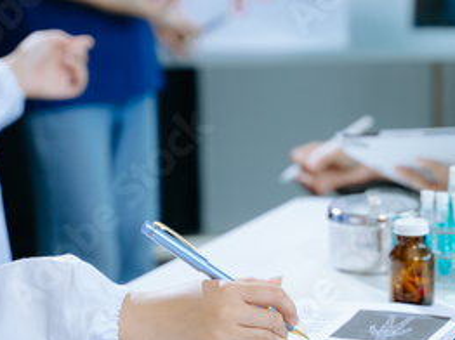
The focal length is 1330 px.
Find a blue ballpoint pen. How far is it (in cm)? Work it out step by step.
Location: (191, 257)
Endpoints: (145, 222), (308, 339)
Apparent size = √((308 - 145)² + (339 - 222)²) = 201 px
Real size ≈ 14.7 cm
Depth = focal length × real size / apparent size = 1330 × 14.7 / 201 = 97.3 cm
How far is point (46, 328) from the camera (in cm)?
95.3
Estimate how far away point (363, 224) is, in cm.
118.1
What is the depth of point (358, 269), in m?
1.191
